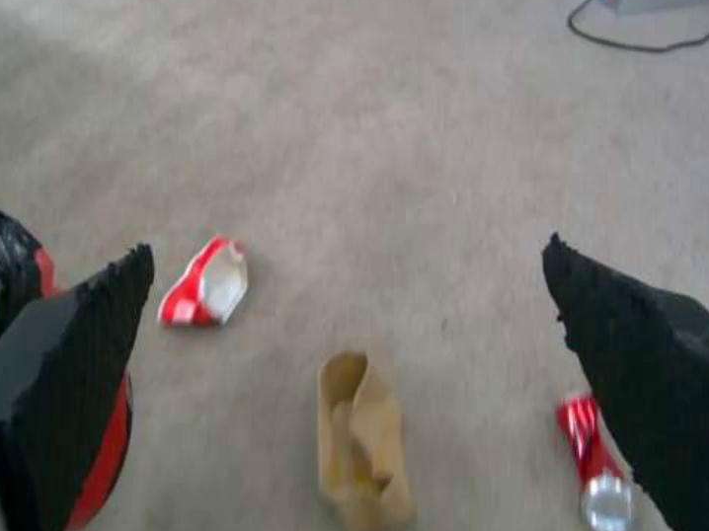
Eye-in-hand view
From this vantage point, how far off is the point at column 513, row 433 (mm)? Estimated at 650 mm.
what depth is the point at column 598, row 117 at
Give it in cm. 108.7 cm from the camera.
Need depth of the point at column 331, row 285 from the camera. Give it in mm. Approximately 792 mm.
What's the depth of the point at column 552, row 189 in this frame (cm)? It's 94.2 cm away.
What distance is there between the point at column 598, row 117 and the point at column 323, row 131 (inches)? They're about 23.5 in apart.
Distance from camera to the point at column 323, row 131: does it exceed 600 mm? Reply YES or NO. YES
